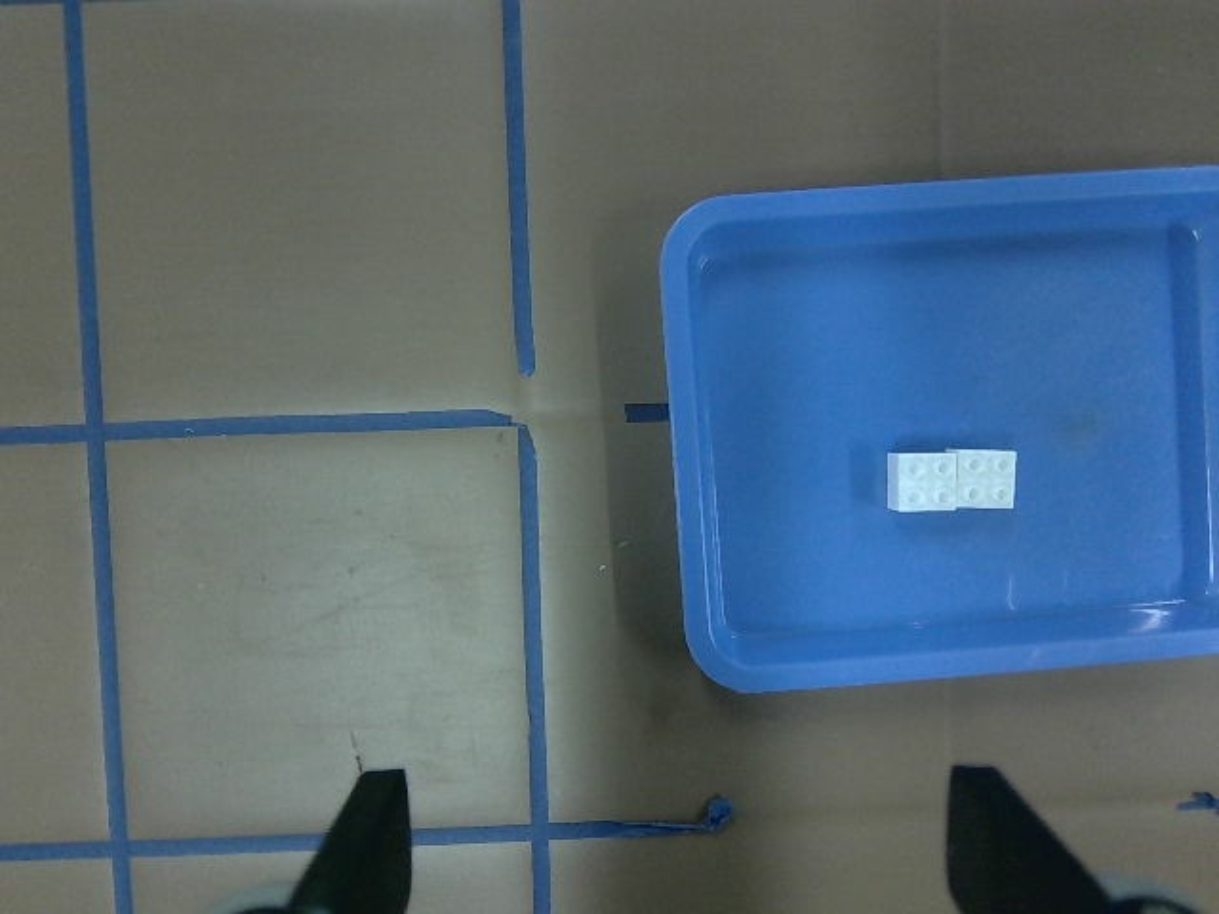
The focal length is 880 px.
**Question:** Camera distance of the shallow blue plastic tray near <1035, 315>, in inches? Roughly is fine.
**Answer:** Roughly 20 inches.

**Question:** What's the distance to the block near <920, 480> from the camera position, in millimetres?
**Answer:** Roughly 487 millimetres.

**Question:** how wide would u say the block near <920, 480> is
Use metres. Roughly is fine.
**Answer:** Roughly 0.04 metres.

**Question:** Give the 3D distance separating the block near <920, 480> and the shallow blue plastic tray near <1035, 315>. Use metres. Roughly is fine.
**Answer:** Roughly 0.12 metres.

